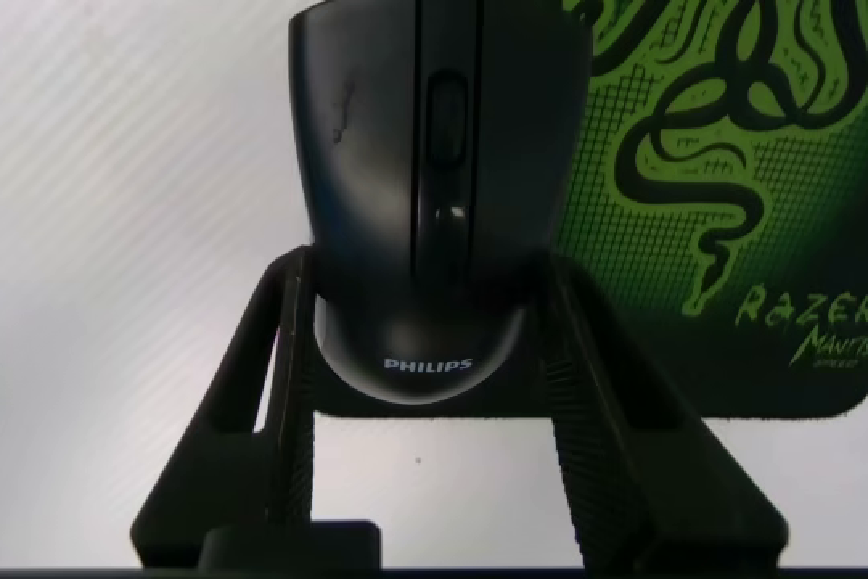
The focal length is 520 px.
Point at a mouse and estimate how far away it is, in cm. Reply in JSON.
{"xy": [441, 82], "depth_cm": 9.5}
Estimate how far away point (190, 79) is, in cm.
15.6
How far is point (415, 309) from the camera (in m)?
0.114
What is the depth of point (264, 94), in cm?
16.1
